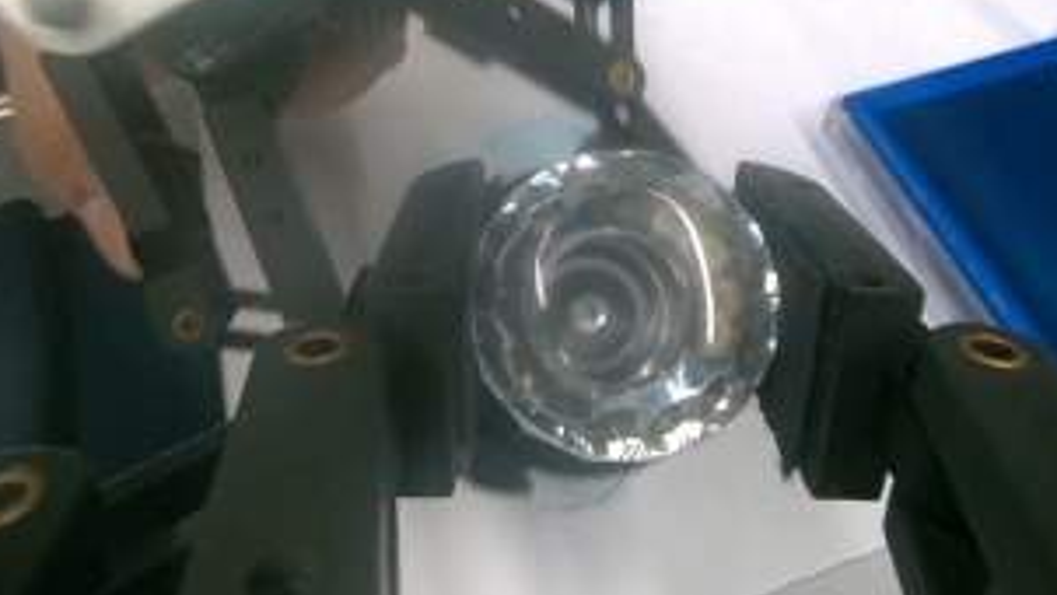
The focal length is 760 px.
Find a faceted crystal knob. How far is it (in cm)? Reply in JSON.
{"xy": [624, 292], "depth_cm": 8.6}
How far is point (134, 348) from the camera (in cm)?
26.4
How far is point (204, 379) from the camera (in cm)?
25.1
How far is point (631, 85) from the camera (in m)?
0.14
